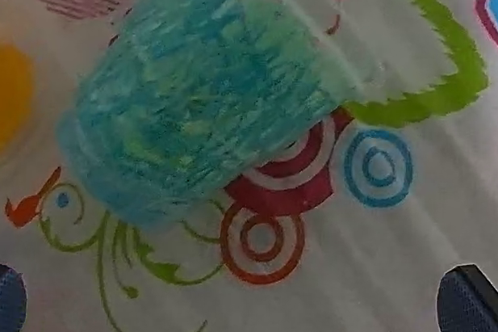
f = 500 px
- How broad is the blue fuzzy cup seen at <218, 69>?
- 5.3 cm wide.
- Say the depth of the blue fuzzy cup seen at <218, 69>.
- It's 12.0 cm away.
